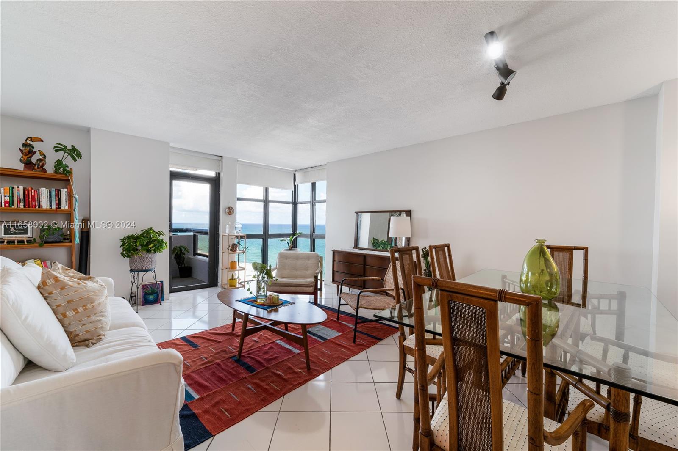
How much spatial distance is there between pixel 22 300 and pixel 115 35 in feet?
5.66

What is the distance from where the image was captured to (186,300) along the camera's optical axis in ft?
15.3

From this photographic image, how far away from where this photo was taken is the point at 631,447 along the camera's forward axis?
1247 millimetres

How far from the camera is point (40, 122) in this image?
12.1ft

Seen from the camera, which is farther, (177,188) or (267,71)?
(177,188)

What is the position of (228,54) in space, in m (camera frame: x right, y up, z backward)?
(-0.82, 1.27, -2.10)

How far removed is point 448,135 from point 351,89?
6.62 ft

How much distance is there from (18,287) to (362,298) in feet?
9.29

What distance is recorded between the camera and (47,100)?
9.81 ft

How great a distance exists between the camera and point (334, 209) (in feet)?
19.2

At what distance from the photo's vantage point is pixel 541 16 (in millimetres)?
1680

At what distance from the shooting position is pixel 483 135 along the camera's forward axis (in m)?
3.79

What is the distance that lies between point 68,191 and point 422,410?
15.2ft

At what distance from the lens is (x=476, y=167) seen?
12.6 ft

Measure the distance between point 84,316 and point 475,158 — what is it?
14.2 ft

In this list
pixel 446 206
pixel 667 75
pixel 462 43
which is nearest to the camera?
pixel 462 43

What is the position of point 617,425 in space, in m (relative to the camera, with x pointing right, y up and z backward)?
(1.11, -0.80, -1.13)

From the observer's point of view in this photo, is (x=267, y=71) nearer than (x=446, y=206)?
Yes

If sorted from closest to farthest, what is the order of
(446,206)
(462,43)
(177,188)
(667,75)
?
(462,43) → (667,75) → (446,206) → (177,188)

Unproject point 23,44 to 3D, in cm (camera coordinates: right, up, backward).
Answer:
(-224, 129, -200)

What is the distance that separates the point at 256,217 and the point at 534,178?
5.16 meters

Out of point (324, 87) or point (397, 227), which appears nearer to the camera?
point (324, 87)

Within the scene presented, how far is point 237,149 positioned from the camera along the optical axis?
4.94 m
